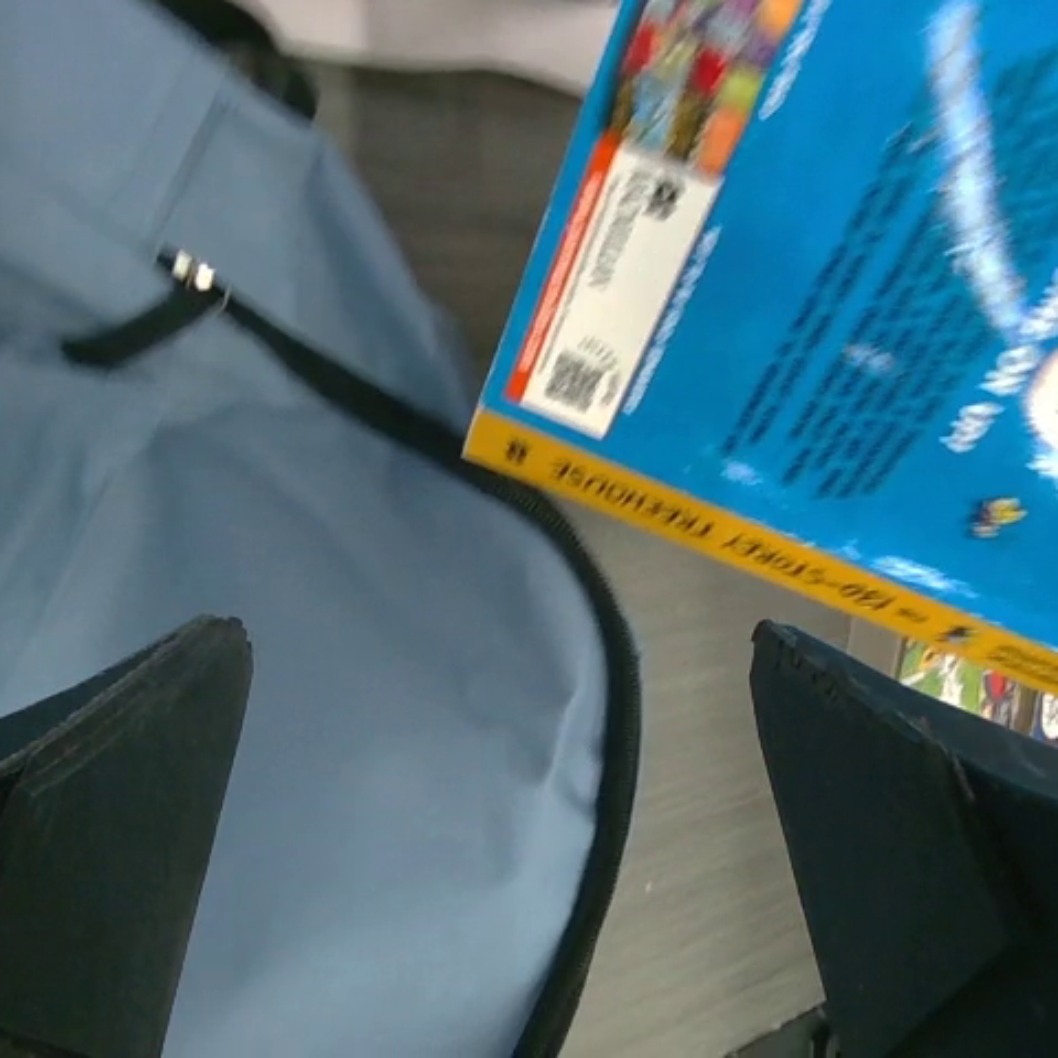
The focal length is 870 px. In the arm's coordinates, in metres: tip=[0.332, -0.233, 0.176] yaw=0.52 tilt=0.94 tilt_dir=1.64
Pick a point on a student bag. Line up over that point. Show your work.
Student bag: pixel (254, 530)
Going straight down, the gripper lands at: (304, 580)
Error right in the image ≈ -0.011 m
Error up in the image ≈ 0.013 m
Image right, in the arm's axes = (cos(yaw), sin(yaw)) = (cos(0.52), sin(0.52)) = (0.868, 0.497)
Image up, in the arm's axes = (-sin(yaw), cos(yaw)) = (-0.497, 0.868)
Move = error right · image right + error up · image up = -0.011 · (0.868, 0.497) + 0.013 · (-0.497, 0.868) = (-0.016, 0.006) m
New position = tip + move = (0.332, -0.233) + (-0.016, 0.006) = (0.316, -0.227) m
Distance to move = √((-0.016)² + 0.006²) = 0.017 m
Lined up before moving (within 0.02 m)? 0.017 < 0.02, so yes
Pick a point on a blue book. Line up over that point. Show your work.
Blue book: pixel (867, 263)
Going straight down, the gripper lands at: (304, 580)
Error right in the image ≈ 0.086 m
Error up in the image ≈ 0.074 m
Image right, in the arm's axes = (cos(yaw), sin(yaw)) = (cos(0.52), sin(0.52)) = (0.868, 0.497)
Image up, in the arm's axes = (-sin(yaw), cos(yaw)) = (-0.497, 0.868)
Move = error right · image right + error up · image up = 0.086 · (0.868, 0.497) + 0.074 · (-0.497, 0.868) = (0.038, 0.107) m
New position = tip + move = (0.332, -0.233) + (0.038, 0.107) = (0.370, -0.126) m
Distance to move = √(0.038² + 0.107²) = 0.114 m
Lined up before moving (within 0.02 m)? 0.114 ≥ 0.02, so no
